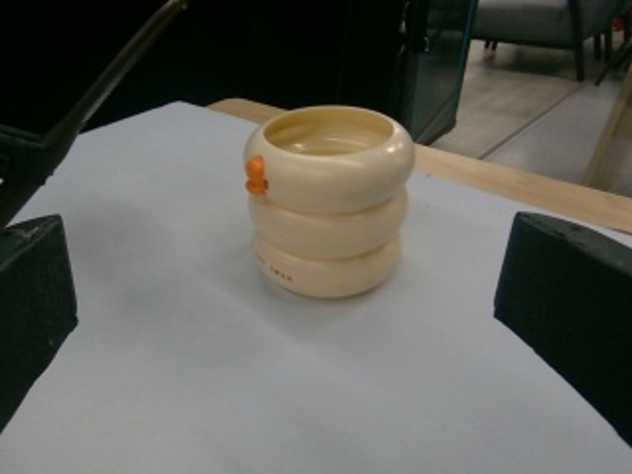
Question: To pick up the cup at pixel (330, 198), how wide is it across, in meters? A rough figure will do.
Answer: 0.09 meters

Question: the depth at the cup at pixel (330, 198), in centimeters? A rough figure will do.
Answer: 23 centimeters

